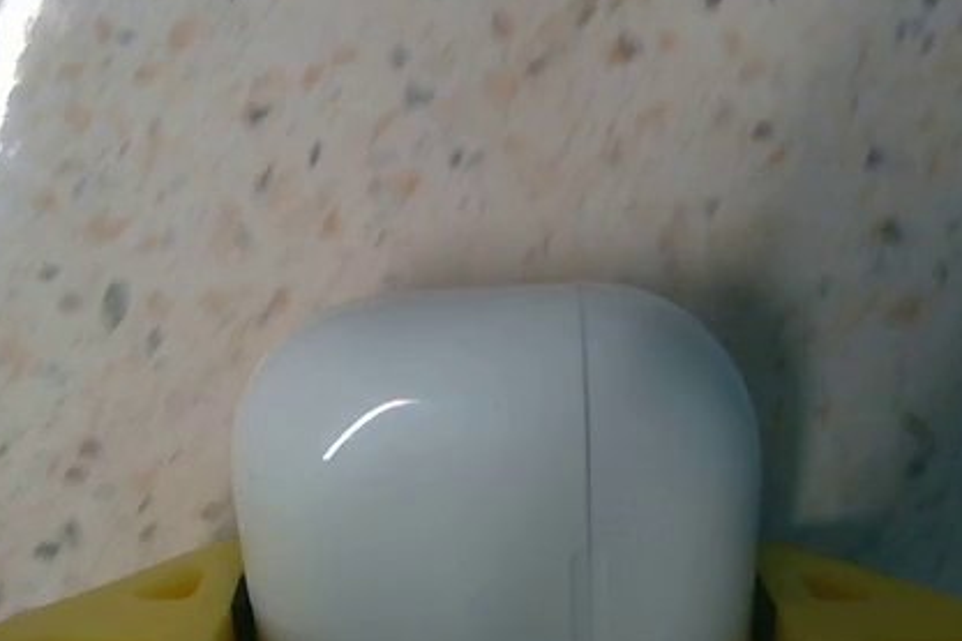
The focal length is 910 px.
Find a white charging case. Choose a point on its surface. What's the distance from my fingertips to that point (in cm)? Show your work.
Where the fingertips would meet: pixel (505, 591), depth ≈ 9.3 cm
White charging case: pixel (497, 487), depth ≈ 6.7 cm
Forward = object depth − fingertip depth = 6.7 − 9.3 = -2.6 cm
Right of the fingertips ≈ -0.1 cm
Down from the fingertips ≈ -1.7 cm
Straight-line distance = √(forward² + right² + down²) = √((-2.6)² + (-0.1)² + (-1.7)²) = 3.1 cm
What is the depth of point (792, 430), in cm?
9.2
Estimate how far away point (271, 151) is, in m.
0.09
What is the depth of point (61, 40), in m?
0.09
